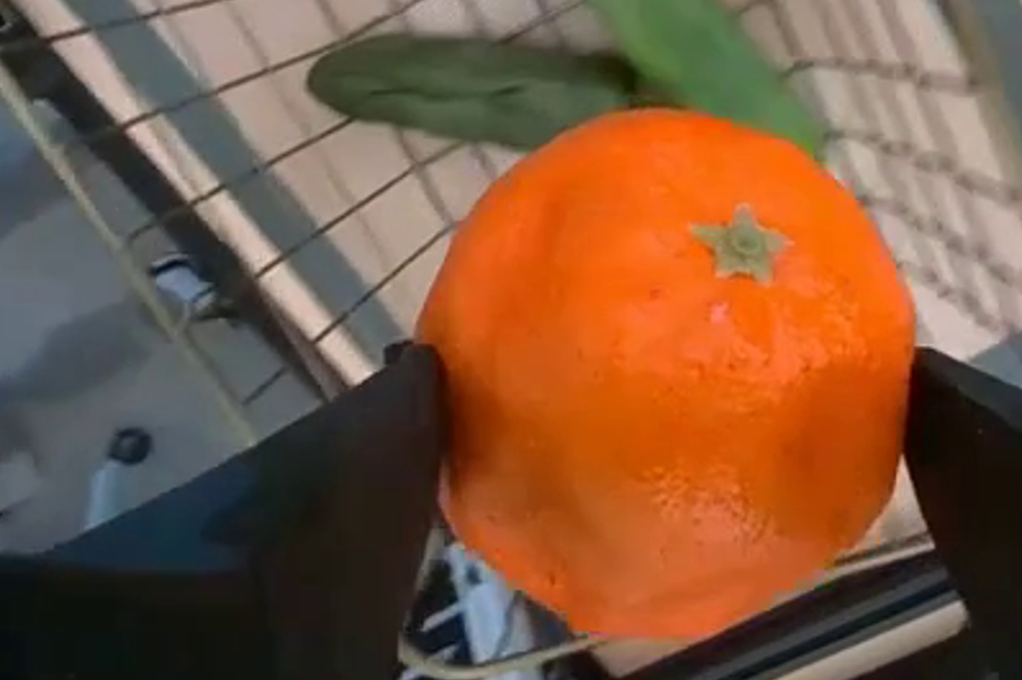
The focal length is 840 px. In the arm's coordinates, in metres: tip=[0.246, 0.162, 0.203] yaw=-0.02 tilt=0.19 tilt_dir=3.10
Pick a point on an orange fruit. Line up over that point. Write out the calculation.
Orange fruit: pixel (674, 347)
Spot straight below the gripper: (685, 380)
Offset right in the picture ≈ 0.000 m
Offset up in the picture ≈ 0.013 m
Picture right, in the arm's axes = (cos(yaw), sin(yaw)) = (cos(-0.02), sin(-0.02)) = (1.000, -0.020)
Picture up, in the arm's axes = (-sin(yaw), cos(yaw)) = (0.020, 1.000)
Move = offset right × picture right + offset up × picture up = 0.000 × (1.000, -0.020) + 0.013 × (0.020, 1.000) = (0.000, 0.013) m
Target = tip + move = (0.246, 0.162) + (0.000, 0.013) = (0.246, 0.175) m
Length of the move = √(0.000² + 0.013²) = 0.013 m
Already lined up (within 0.02 m)? 0.013 < 0.02, so yes
